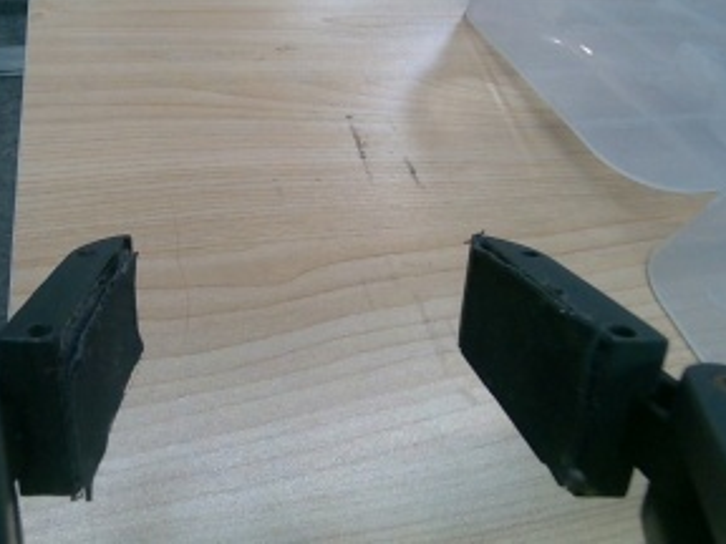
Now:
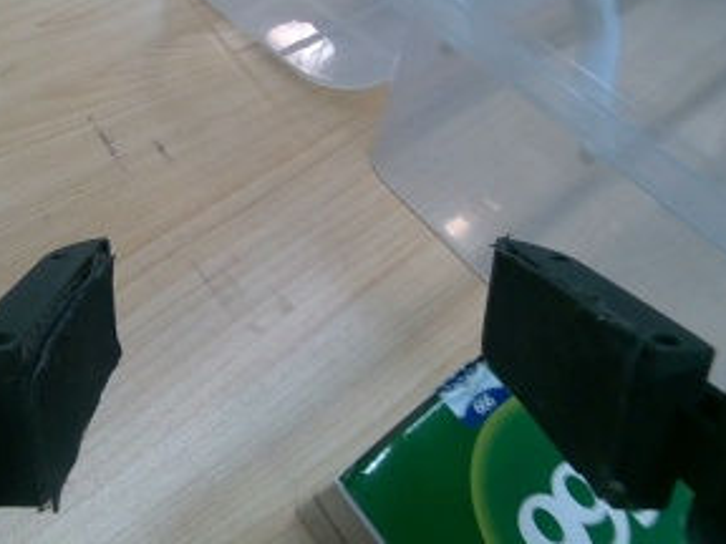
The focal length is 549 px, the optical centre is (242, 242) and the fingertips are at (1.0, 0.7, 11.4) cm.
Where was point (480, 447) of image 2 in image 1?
out of view
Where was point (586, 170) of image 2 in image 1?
out of view
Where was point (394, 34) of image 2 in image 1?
[720, 157]
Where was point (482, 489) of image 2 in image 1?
out of view
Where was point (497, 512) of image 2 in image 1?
out of view
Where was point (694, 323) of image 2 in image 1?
out of view
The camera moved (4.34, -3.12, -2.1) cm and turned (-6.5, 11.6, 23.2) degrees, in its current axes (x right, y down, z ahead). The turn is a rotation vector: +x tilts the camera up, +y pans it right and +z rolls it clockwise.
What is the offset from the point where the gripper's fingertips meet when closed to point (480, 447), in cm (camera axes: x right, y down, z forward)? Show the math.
In image 1: out of view, so can't triangulate
Depth: about 12.8 cm
Right of the camera = (x - centre x) * depth / focal length = (480 - 242) * 12.8 / 549 = 5.5 cm
Down from the camera = (y - centre y) * depth / focal length = (447 - 242) * 12.8 / 549 = 4.8 cm
Offset = (right, down, depth) - fingertips = (5.5, 4.8, 12.8) - (1.0, 0.7, 11.4) = (4.5, 4.1, 1.4) cm
Between the fingers? no
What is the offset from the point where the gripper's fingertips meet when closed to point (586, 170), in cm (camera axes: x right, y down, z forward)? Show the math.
In image 1: out of view, so can't triangulate
Depth: about 17.7 cm
Right of the camera = (x - centre x) * depth / focal length = (586 - 242) * 17.7 / 549 = 11.1 cm
Down from the camera = (y - centre y) * depth / focal length = (170 - 242) * 17.7 / 549 = -2.3 cm
Offset = (right, down, depth) - fingertips = (11.1, -2.3, 17.7) - (1.0, 0.7, 11.4) = (10.1, -3.0, 6.3) cm
Between the fingers? no
